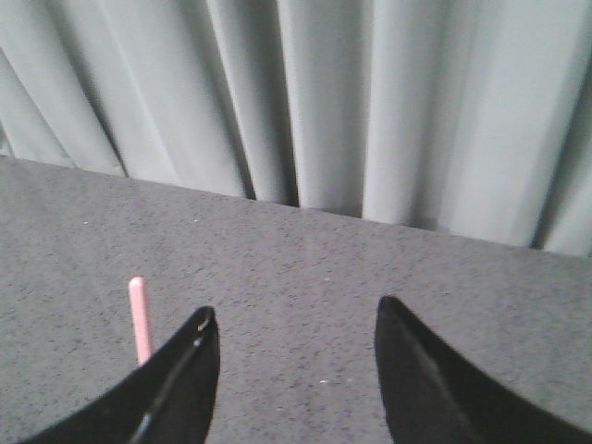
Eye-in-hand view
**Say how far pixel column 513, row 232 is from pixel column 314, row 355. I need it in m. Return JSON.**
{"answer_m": 0.248}

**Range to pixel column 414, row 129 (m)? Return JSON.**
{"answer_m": 0.470}

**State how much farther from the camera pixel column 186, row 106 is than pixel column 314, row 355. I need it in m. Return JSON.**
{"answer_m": 0.118}

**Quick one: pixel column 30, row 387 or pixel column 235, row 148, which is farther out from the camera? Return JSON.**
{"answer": "pixel column 235, row 148"}

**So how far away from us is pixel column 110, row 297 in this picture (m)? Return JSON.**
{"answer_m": 0.499}

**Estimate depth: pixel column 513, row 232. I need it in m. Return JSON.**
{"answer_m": 0.483}

